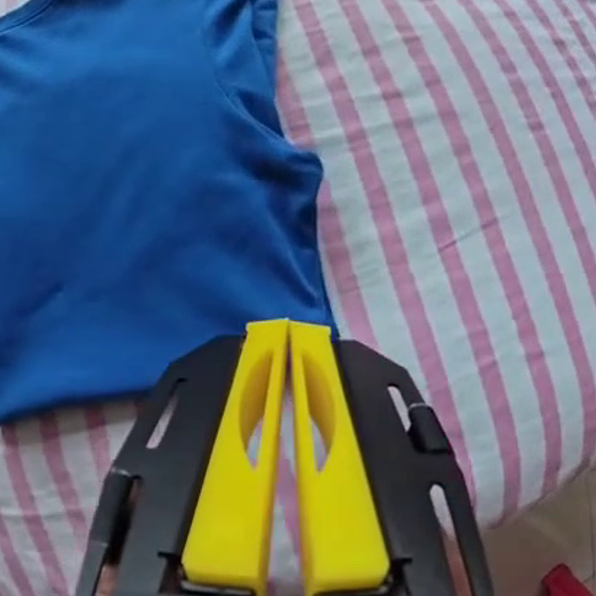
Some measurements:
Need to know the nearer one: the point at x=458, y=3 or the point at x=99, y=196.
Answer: The point at x=99, y=196
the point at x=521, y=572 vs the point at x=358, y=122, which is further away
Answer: The point at x=521, y=572
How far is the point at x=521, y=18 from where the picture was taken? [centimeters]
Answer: 32.3cm
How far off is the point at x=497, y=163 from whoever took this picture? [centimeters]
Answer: 30.4cm
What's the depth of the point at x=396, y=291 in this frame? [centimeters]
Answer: 29.1cm
